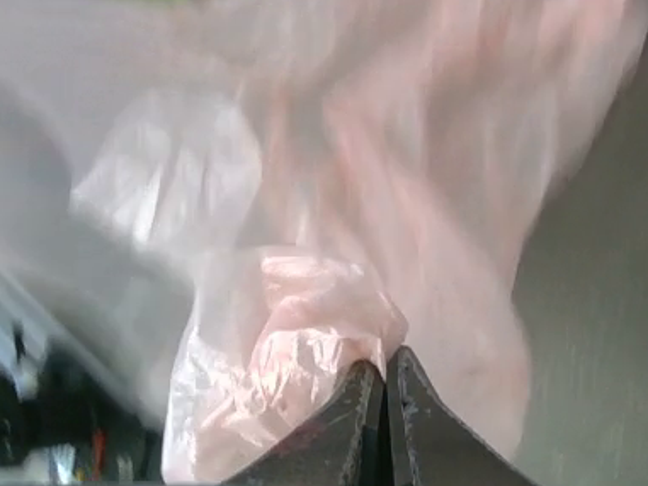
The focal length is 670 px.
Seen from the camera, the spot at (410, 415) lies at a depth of 10.0 cm.
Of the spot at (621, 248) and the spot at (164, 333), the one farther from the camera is the spot at (164, 333).
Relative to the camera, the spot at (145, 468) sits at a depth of 59.9 cm.
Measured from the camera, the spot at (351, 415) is 10.0 cm away.
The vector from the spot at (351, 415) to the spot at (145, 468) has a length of 55.2 cm.
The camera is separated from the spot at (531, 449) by 37.0 cm.
